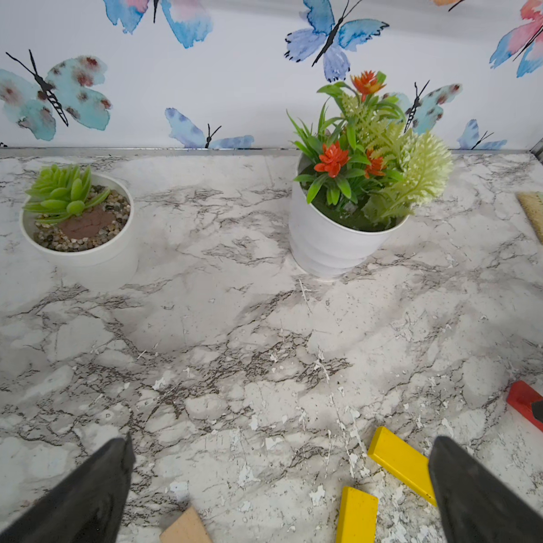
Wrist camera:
sideways + vertical offset from gripper axis to the yellow bar at (x=392, y=453) Right by 11.7 centimeters / down by 19.3 centimeters.
How far from the tips of my gripper is the red block at (x=521, y=394)? 40.1 centimeters.
how far ahead along the gripper direction is the yellow bar at (x=392, y=453) 13.2 centimeters.
